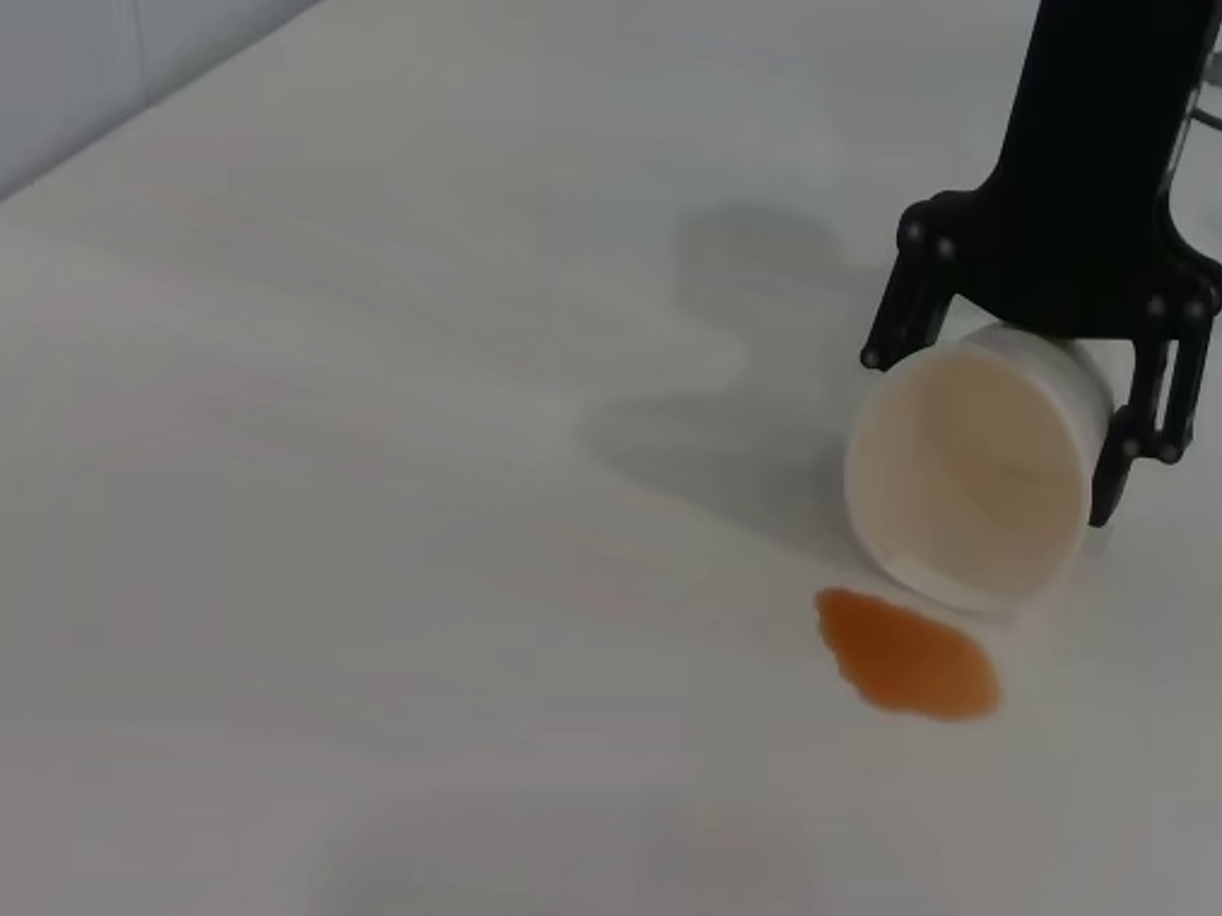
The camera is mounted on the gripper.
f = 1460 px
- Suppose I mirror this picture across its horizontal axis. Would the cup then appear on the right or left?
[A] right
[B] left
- A
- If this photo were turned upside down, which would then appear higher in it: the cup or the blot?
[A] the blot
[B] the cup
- A
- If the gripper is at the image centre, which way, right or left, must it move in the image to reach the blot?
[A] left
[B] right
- B
